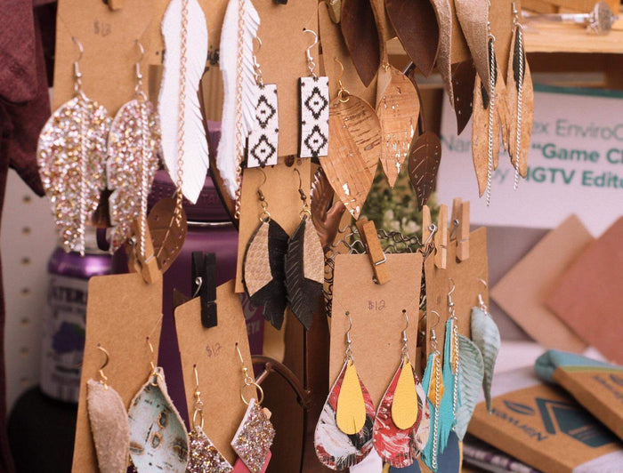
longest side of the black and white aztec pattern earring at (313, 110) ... 6 centimeters
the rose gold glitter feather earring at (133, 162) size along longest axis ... 9 centimeters
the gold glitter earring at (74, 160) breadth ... 3 centimeters
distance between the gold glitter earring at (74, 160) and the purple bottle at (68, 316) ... 44 centimeters
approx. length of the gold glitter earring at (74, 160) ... 9 centimeters
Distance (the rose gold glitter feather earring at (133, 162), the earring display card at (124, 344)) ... 9 centimeters
